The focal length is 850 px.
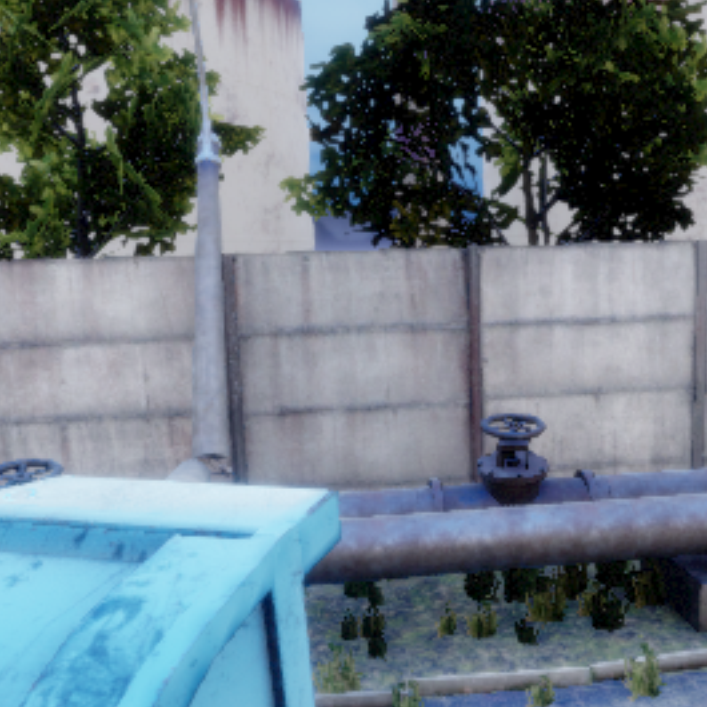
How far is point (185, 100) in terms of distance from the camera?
48.7ft

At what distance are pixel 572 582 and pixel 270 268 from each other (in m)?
4.96

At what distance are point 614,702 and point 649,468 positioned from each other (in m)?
4.60

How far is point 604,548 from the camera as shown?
758 cm

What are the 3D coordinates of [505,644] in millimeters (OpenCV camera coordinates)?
(1462, 2772, 7798)

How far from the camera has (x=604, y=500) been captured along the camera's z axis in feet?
25.8

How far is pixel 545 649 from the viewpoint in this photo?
25.0 ft

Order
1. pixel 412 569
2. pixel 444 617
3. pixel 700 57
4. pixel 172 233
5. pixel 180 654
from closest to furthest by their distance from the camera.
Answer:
pixel 180 654 → pixel 412 569 → pixel 444 617 → pixel 700 57 → pixel 172 233

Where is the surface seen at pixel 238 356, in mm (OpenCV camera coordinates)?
(-1294, 74, 10285)

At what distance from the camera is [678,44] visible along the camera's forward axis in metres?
13.4

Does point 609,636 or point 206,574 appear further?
point 609,636

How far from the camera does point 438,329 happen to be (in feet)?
34.1

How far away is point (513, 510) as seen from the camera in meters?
7.73

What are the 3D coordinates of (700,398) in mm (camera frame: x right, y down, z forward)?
(4473, 604, 10505)

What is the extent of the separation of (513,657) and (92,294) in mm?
6196

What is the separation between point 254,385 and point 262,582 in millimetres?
8084

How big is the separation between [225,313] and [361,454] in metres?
2.34

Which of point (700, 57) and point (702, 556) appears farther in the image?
point (700, 57)

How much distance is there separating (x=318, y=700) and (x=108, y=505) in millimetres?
4610

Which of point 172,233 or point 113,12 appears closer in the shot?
point 172,233

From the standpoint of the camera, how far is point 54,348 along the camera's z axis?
1026 cm

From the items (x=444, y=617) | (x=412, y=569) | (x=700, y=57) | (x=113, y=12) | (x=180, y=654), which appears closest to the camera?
(x=180, y=654)

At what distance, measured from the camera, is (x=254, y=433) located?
34.2 feet
